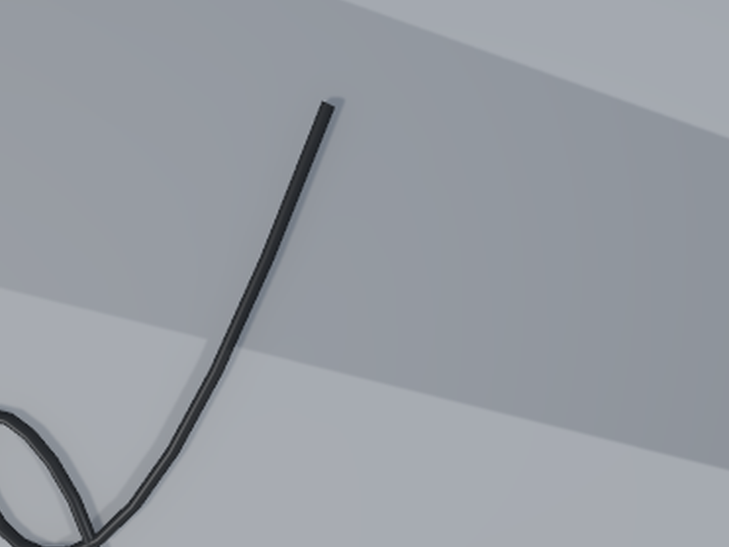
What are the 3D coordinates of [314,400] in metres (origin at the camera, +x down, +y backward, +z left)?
(0.038, -0.252, 0.015)

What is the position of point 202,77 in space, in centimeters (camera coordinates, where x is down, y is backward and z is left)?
(-5.5, -23.5, 4.5)

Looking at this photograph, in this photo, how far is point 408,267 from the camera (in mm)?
240

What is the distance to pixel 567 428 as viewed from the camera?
0.801 ft

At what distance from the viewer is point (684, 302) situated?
0.762 feet

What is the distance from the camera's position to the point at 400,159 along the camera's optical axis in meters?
0.23

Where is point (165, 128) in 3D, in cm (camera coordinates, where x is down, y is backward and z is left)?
(-4.1, -24.0, 5.6)

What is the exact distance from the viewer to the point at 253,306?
0.25m

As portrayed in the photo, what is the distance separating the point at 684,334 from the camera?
23.4 cm

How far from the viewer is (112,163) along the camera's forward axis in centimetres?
24.4

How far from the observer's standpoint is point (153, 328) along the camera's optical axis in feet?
0.83

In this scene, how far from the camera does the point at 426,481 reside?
0.25 m
